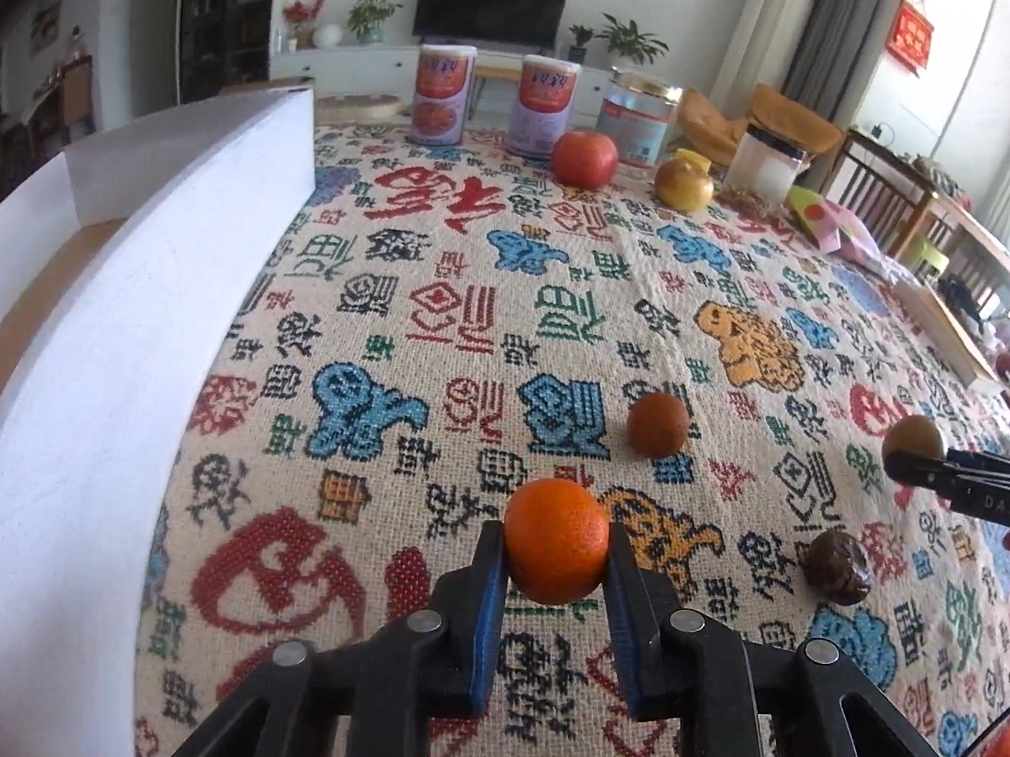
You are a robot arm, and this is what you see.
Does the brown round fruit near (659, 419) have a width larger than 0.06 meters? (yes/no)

No

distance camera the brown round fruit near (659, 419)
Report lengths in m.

0.203

